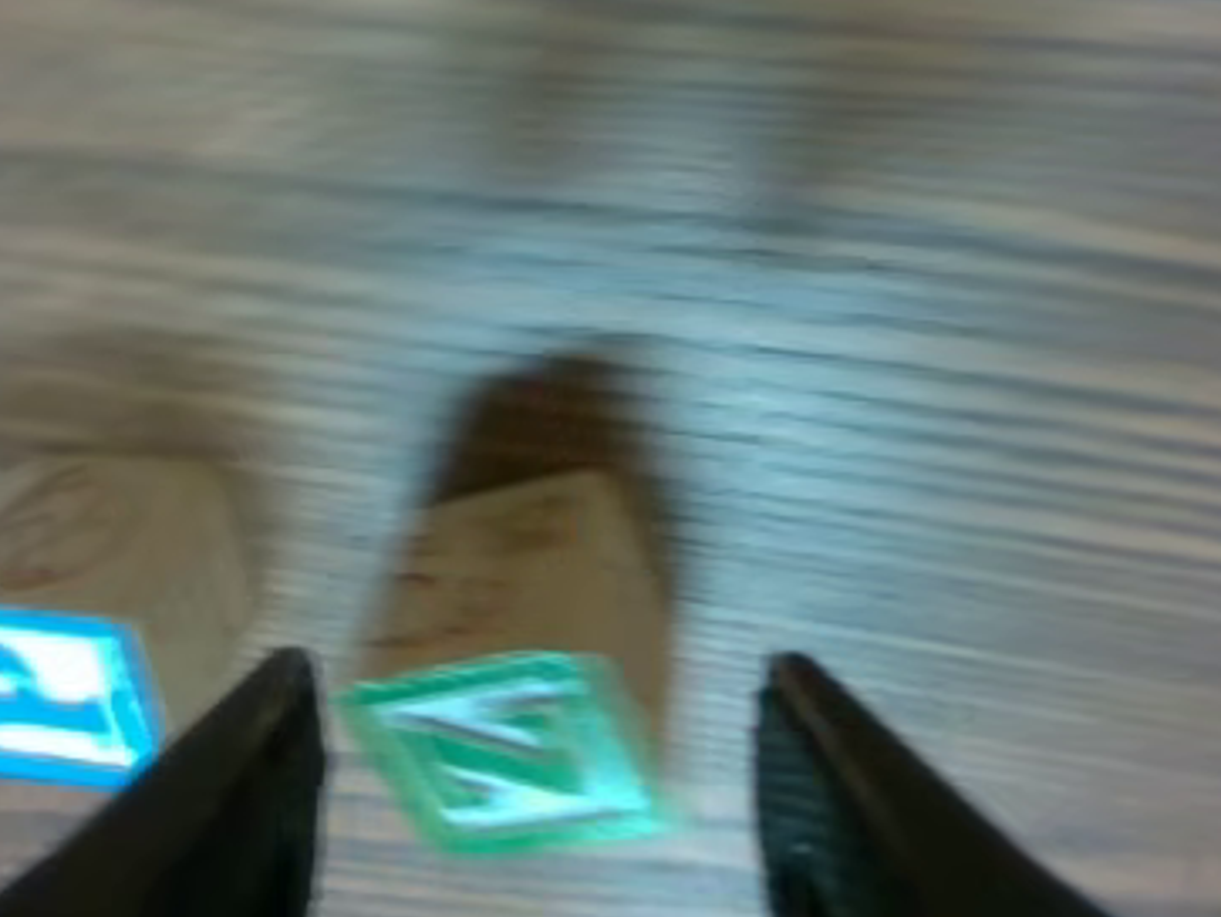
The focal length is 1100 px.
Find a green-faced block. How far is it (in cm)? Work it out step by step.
Pixel: (500, 736)
Opposite edges: (389, 779), (641, 732)
Size in pixels = sqrt((641 - 389)^2 + (779 - 732)^2) = 256 px
Physical size: about 2.7 cm
Distance from the camera = focal length * physical size / size in pixels = 1100 * 2.7 / 256 = 11.6 cm
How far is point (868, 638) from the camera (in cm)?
14.1
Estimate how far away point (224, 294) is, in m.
0.131
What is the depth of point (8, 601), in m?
0.124
